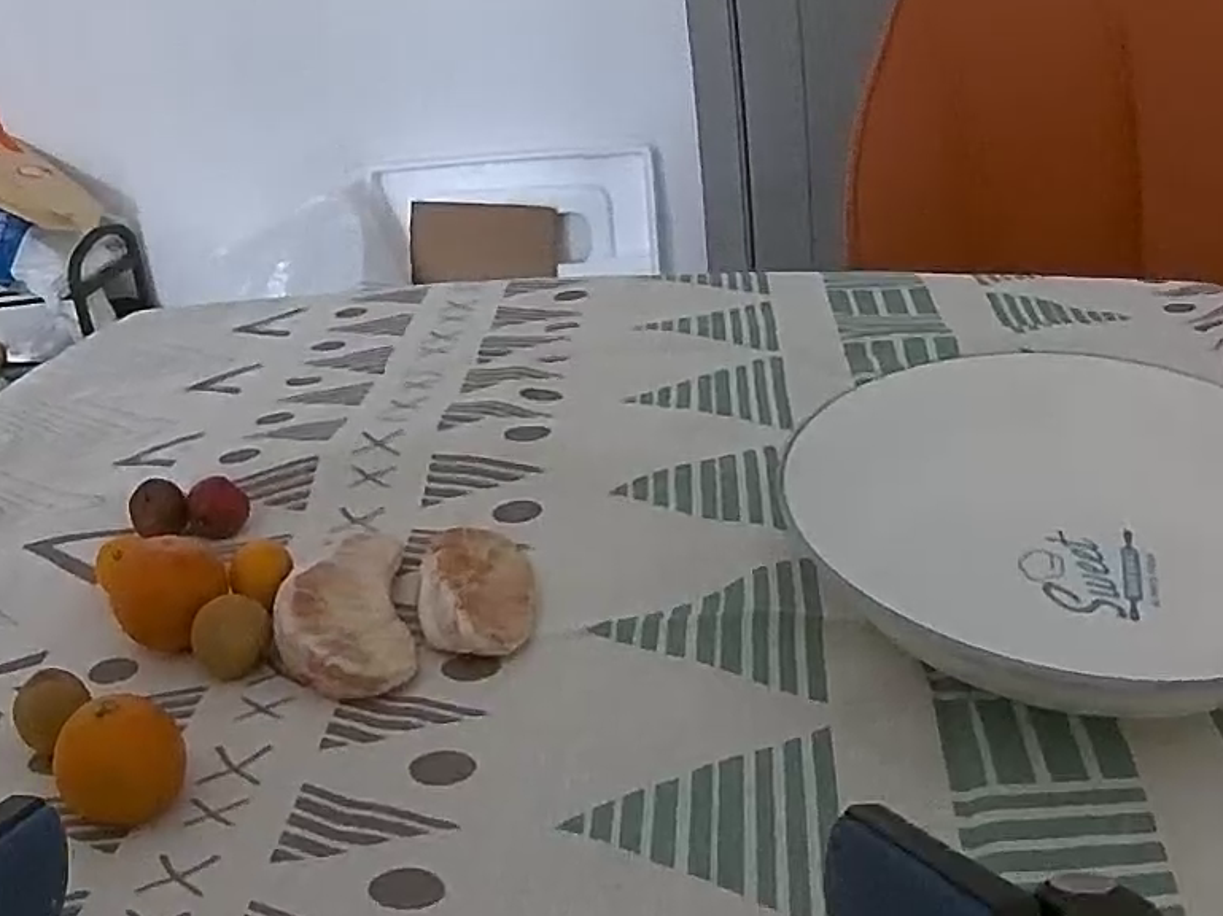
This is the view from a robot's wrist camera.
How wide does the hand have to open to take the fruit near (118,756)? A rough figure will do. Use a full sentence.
A gripper closing on the fruit near (118,756) needs an opening of about 4 centimetres.
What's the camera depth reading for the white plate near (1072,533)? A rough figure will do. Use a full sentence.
The white plate near (1072,533) is at a depth of 36 centimetres.
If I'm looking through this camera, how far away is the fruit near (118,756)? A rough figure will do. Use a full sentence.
Seen from the camera, the fruit near (118,756) lies at a depth of 31 centimetres.
